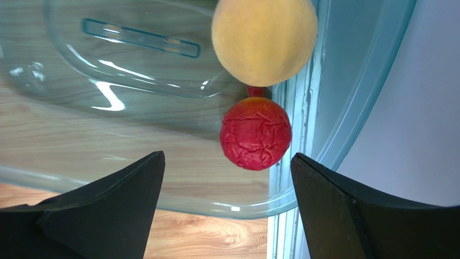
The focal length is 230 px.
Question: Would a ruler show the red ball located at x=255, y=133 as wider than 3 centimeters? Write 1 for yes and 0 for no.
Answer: 1

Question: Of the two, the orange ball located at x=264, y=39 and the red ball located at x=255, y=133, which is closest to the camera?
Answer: the orange ball

